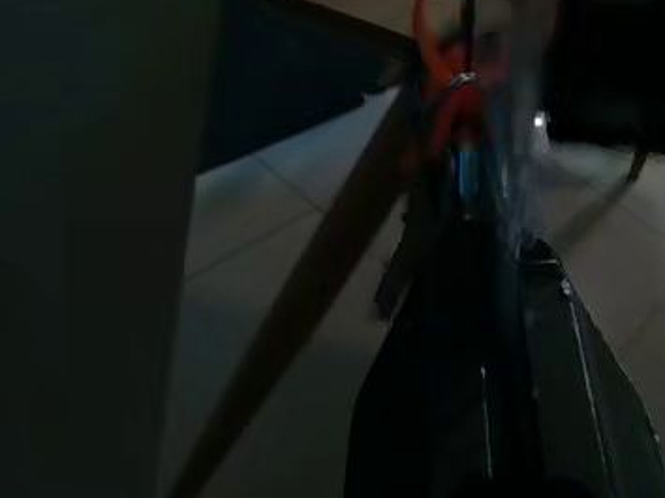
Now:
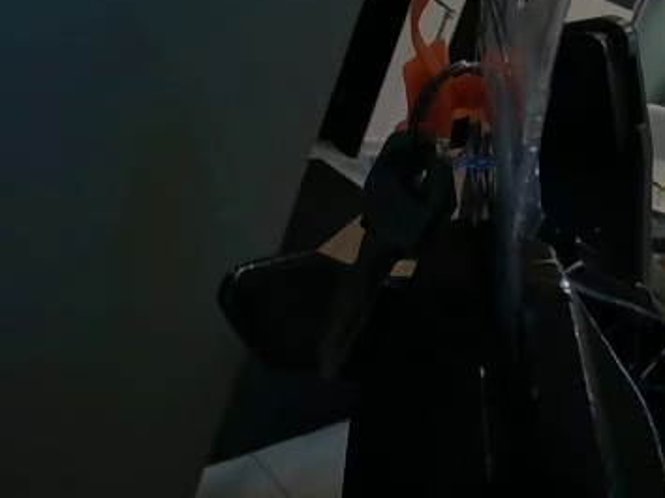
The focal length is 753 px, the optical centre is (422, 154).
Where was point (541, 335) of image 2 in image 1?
on the gripper
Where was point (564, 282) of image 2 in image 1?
on the gripper
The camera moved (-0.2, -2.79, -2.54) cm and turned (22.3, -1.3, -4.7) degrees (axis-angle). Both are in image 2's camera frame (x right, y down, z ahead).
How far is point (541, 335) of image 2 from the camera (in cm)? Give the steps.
In image 1: it moves with the camera, so can't triangulate
Depth by eye ≈ 7.4 cm
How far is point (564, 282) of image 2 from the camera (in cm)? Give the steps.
In image 1: it moves with the camera, so can't triangulate
Depth by eye ≈ 8.1 cm
